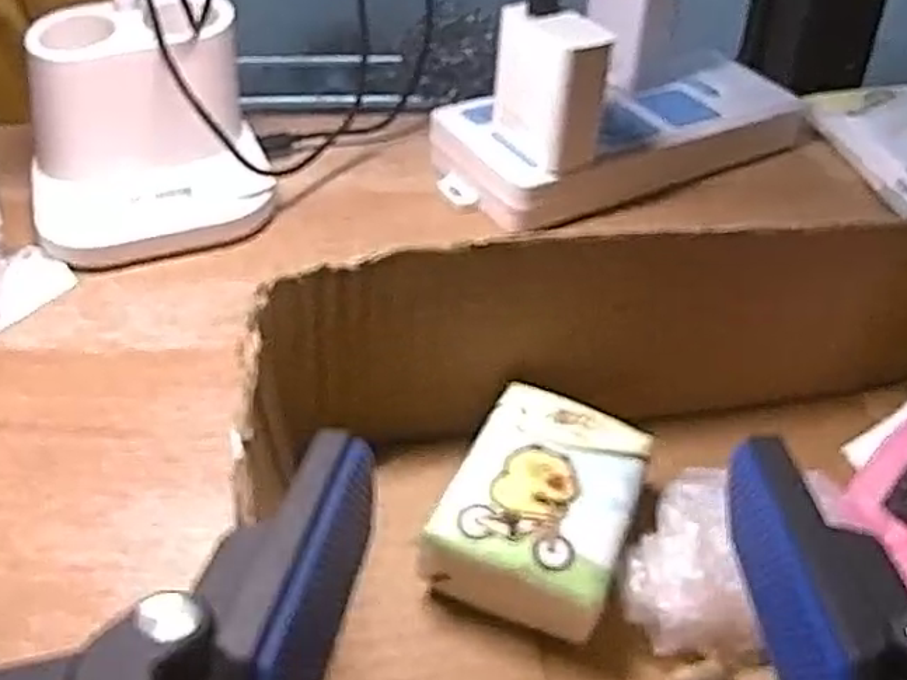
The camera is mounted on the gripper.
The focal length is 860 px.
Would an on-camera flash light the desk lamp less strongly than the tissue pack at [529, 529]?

yes

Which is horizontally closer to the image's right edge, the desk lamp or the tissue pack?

the tissue pack

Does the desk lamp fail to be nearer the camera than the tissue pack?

yes

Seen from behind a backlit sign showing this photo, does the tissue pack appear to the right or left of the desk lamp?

left

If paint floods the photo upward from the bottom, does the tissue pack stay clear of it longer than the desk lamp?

no

